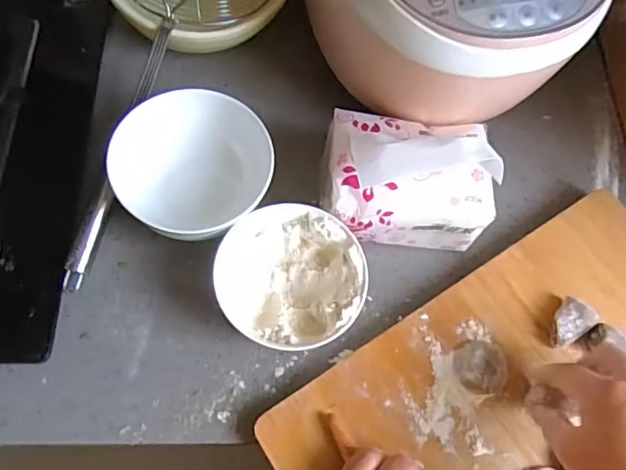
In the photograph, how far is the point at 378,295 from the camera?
0.451 meters

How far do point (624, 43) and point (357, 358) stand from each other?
421 millimetres

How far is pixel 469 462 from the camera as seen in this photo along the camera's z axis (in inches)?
15.17

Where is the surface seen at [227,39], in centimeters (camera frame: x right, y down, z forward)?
(-8.5, -19.2, 50.9)

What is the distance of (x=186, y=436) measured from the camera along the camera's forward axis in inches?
15.52

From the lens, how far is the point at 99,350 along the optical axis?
0.415m

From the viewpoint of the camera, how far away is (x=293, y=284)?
16.65 inches

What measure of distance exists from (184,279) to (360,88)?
0.232m

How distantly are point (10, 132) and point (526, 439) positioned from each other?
0.508 metres

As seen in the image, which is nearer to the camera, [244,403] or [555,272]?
[244,403]

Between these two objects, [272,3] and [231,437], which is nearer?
[231,437]

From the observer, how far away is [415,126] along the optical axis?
16.86 inches

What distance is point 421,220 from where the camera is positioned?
41.6cm

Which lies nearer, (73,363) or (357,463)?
(357,463)

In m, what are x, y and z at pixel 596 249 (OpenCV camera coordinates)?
(0.243, 0.013, 0.466)

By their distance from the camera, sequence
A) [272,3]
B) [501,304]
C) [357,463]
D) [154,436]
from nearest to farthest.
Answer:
[357,463]
[154,436]
[501,304]
[272,3]

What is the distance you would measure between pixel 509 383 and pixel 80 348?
1.120 ft

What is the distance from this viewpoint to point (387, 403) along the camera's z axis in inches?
15.57

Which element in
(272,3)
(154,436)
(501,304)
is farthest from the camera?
(272,3)

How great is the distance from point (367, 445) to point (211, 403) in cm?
12.3

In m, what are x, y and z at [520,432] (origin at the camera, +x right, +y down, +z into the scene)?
(0.154, 0.148, 0.399)

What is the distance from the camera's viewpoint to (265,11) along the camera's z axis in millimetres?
521

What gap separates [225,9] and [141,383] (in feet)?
1.165
